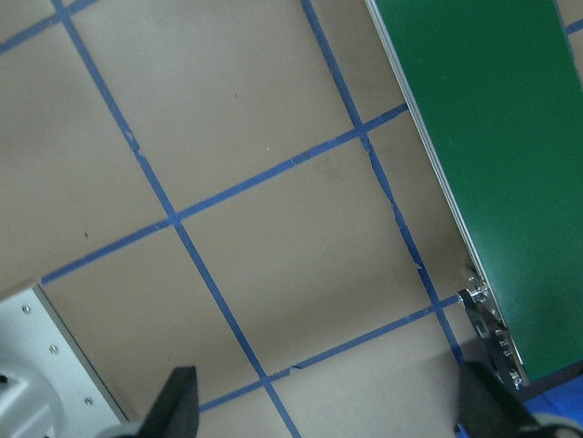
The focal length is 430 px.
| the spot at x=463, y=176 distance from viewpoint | 420 mm |
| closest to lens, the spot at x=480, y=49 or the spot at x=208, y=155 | the spot at x=480, y=49 |
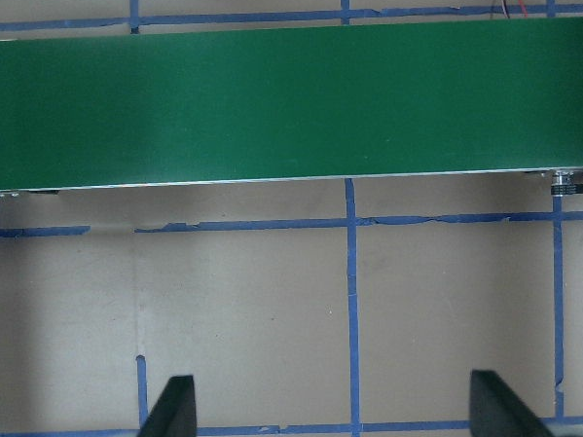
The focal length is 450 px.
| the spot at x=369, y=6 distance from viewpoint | 510 mm |
